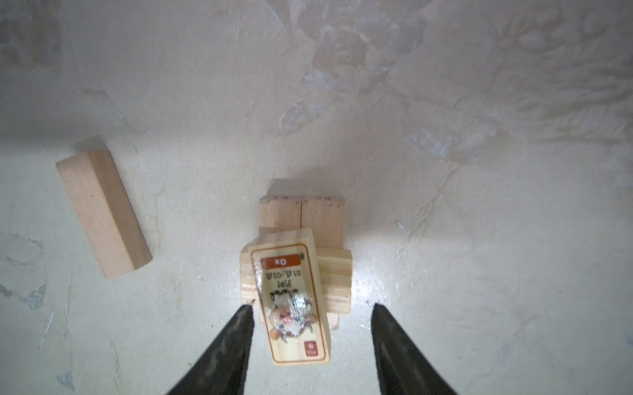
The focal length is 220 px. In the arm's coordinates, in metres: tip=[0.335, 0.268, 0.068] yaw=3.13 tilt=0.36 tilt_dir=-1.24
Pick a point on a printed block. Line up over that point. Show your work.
Printed block: pixel (291, 308)
Where the gripper would land: (313, 308)
Gap right in the picture ≈ -0.010 m
Gap up in the picture ≈ 0.000 m
Picture right, in the arm's axes = (cos(yaw), sin(yaw)) = (cos(3.13), sin(3.13)) = (-1.000, 0.012)
Picture up, in the arm's axes = (-sin(yaw), cos(yaw)) = (-0.012, -1.000)
Move = gap right · picture right + gap up · picture up = -0.010 · (-1.000, 0.012) + 0.000 · (-0.012, -1.000) = (0.010, 0.000) m
Target = tip + move = (0.335, 0.268) + (0.010, 0.000) = (0.345, 0.268) m
Distance to move = √(0.010² + 0.000²) = 0.010 m
Lined up before the move (within 0.02 m)? 0.010 < 0.02, so yes
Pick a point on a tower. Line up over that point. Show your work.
Tower: pixel (321, 219)
Where the gripper would land: (313, 308)
Gap right in the picture ≈ 0.002 m
Gap up in the picture ≈ 0.033 m
Picture right, in the arm's axes = (cos(yaw), sin(yaw)) = (cos(3.13), sin(3.13)) = (-1.000, 0.012)
Picture up, in the arm's axes = (-sin(yaw), cos(yaw)) = (-0.012, -1.000)
Move = gap right · picture right + gap up · picture up = 0.002 · (-1.000, 0.012) + 0.033 · (-0.012, -1.000) = (-0.002, -0.033) m
Target = tip + move = (0.335, 0.268) + (-0.002, -0.033) = (0.333, 0.235) m
Distance to move = √((-0.002)² + (-0.033)²) = 0.033 m
Lined up before the move (within 0.02 m)? 0.033 ≥ 0.02, so no
